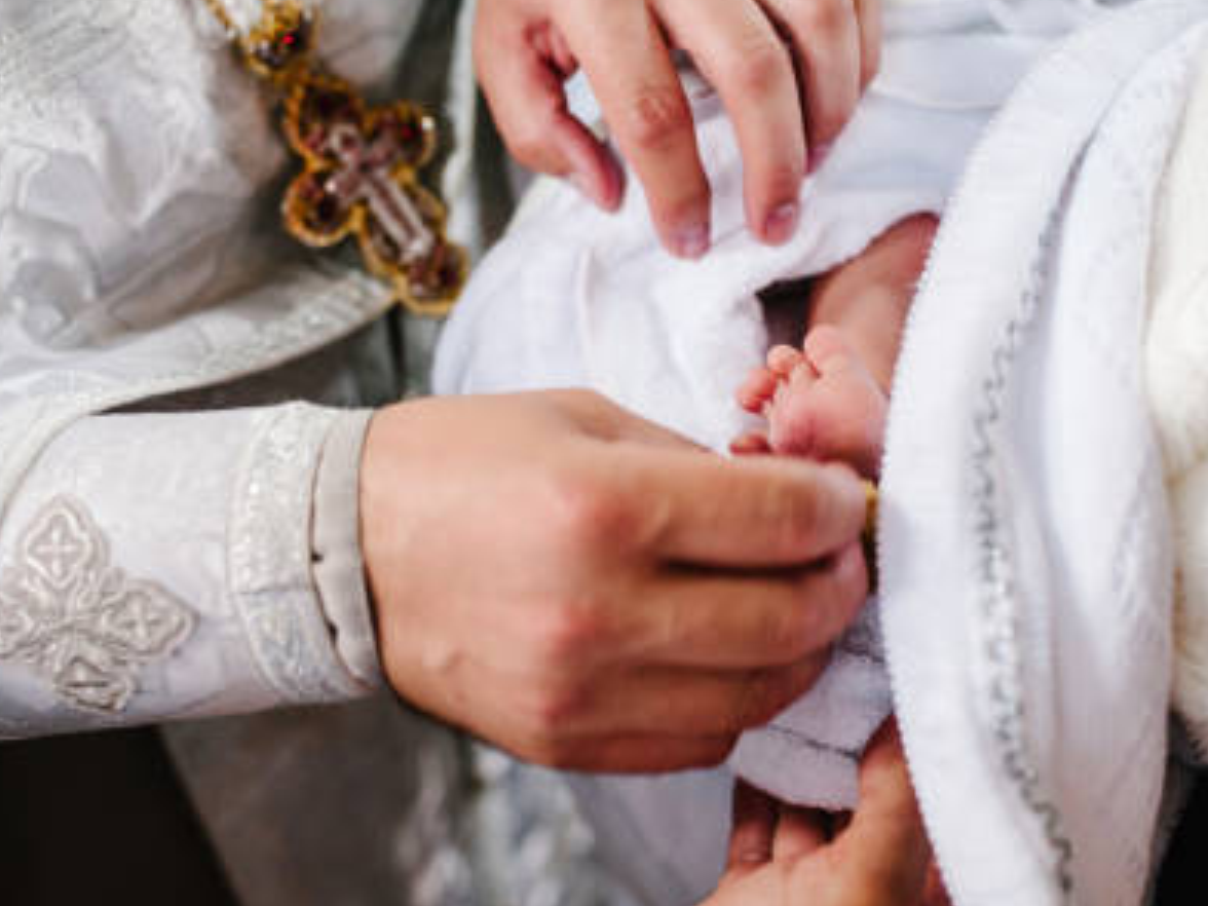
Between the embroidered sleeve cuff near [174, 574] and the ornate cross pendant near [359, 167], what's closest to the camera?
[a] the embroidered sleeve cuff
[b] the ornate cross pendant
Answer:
[a] the embroidered sleeve cuff
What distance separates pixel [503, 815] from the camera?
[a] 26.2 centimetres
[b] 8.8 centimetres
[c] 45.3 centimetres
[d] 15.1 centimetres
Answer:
[c] 45.3 centimetres
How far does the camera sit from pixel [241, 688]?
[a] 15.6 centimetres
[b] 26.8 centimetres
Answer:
[b] 26.8 centimetres
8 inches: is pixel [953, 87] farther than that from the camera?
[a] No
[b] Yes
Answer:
[b] Yes
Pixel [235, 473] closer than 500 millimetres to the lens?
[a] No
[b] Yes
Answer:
[b] Yes
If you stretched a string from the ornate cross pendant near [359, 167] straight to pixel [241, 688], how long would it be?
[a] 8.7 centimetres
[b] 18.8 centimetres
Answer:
[b] 18.8 centimetres
